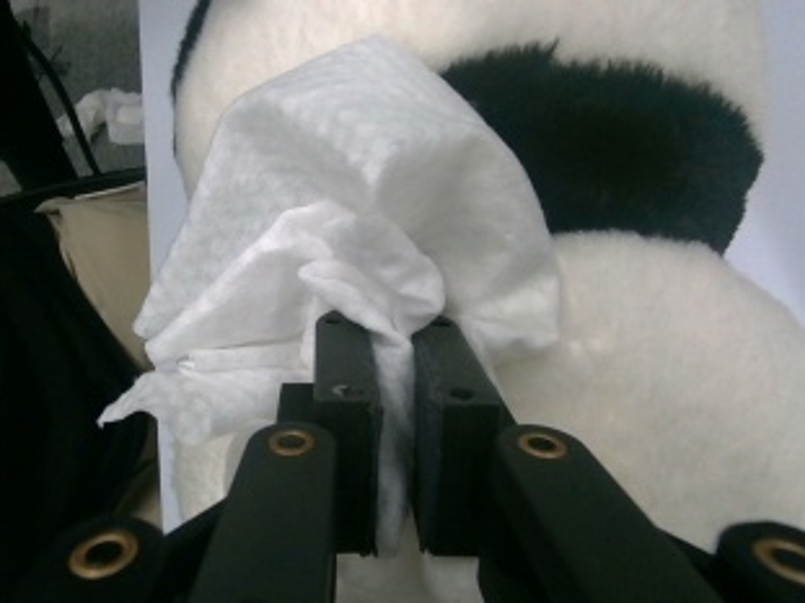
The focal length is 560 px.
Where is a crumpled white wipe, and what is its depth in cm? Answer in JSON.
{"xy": [358, 221], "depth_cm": 9.2}
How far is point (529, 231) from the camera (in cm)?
9.6
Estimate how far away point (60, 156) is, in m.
0.529
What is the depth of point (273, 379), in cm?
11.2
